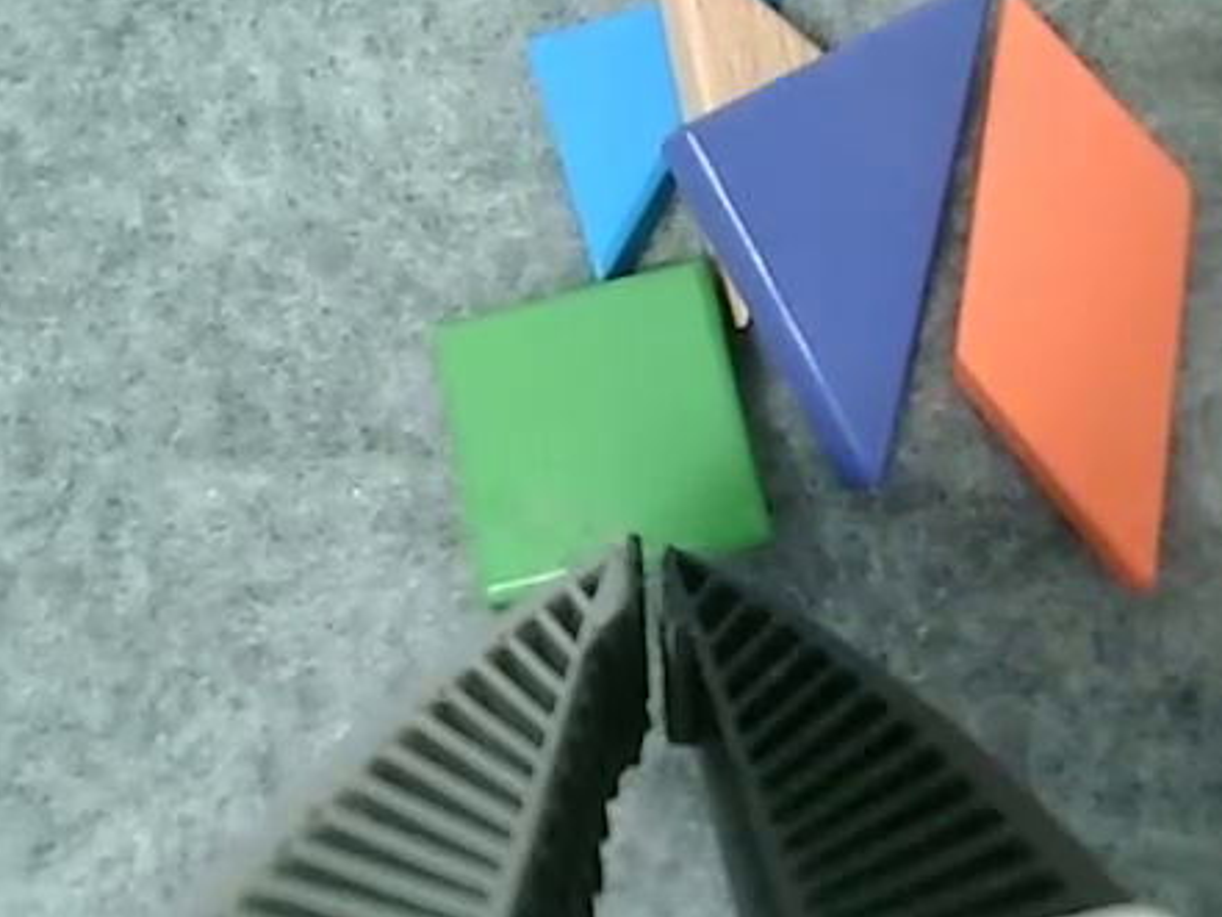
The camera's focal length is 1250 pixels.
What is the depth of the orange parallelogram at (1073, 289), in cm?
14.1
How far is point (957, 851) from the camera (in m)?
0.09
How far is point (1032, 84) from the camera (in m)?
0.15
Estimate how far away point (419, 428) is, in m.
0.16
